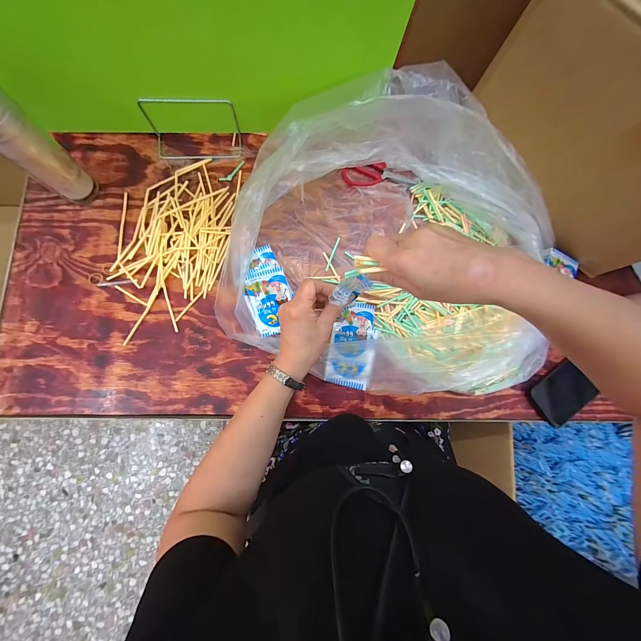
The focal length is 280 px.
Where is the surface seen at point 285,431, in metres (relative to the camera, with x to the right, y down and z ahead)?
(-0.060, 0.191, 0.478)

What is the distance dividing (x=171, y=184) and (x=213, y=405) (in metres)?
0.393

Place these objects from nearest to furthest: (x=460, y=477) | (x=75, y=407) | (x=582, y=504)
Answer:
1. (x=460, y=477)
2. (x=75, y=407)
3. (x=582, y=504)

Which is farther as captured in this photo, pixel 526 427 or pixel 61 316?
pixel 526 427

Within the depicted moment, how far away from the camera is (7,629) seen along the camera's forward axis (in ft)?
2.963

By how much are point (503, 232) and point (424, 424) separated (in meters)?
0.375

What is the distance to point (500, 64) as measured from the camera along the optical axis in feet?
1.304

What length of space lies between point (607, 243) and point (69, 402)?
0.903 metres

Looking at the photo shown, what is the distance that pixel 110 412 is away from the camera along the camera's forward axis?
0.446m

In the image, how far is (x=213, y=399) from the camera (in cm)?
45.8

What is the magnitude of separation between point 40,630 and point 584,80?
1.900 m

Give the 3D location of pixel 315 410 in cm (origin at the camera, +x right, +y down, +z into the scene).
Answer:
(-0.9, 15.0, 46.6)

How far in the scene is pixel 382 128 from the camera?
434 millimetres

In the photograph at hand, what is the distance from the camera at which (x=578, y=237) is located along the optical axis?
496mm

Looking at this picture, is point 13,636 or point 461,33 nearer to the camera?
point 461,33

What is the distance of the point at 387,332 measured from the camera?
1.585ft

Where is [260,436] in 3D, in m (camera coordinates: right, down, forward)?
(-0.071, 0.136, 0.329)

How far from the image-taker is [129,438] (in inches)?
39.53

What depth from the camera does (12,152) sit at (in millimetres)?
363

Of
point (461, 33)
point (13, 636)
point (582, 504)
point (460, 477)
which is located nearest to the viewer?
point (460, 477)

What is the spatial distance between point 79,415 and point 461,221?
0.735 metres

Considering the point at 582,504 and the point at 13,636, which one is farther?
the point at 13,636

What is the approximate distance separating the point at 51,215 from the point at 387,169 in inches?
23.63
